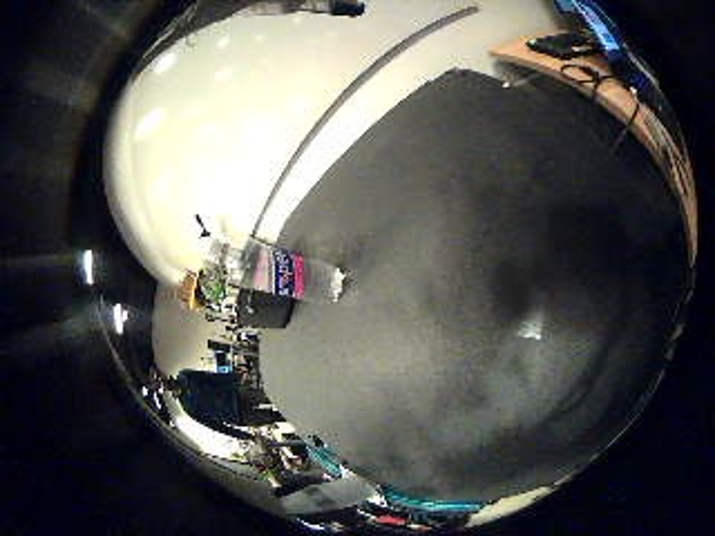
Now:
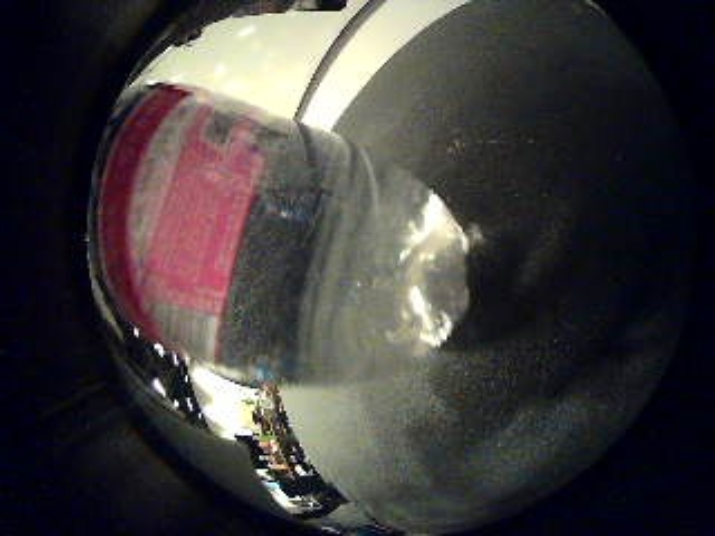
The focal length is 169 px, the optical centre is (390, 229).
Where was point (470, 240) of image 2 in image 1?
[342, 276]
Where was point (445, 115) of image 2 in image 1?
[343, 236]
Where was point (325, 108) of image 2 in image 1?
[294, 189]
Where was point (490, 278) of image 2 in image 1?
[344, 284]
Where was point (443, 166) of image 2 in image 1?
[339, 256]
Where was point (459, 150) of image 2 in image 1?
[343, 252]
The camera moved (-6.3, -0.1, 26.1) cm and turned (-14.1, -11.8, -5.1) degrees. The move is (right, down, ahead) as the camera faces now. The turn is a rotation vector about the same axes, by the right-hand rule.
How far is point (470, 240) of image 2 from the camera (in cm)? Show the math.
Same point in image 1: (342, 276)
Lens distortion: small
With the camera's turn undone = (342, 276) rotated by (14.1, 11.8, 5.1) degrees = (377, 230)
Disparity in x = 377 - 470 = -93 px
Pixels from centre = 377 - 390 = -13 px
Depth = (focal length · move right - pixels from centre · move ahead) / disparity = (169 · (-6.3) - (-13) · 26.1) / (-93) = (-1064.7 - (-339.3)) / (-93) = -725.4 / (-93) = 7.8 cm
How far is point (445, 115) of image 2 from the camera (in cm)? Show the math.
Same point in image 1: (343, 236)
Lens distortion: too large to triangulate
Depth by eye ≈ 10.0 cm
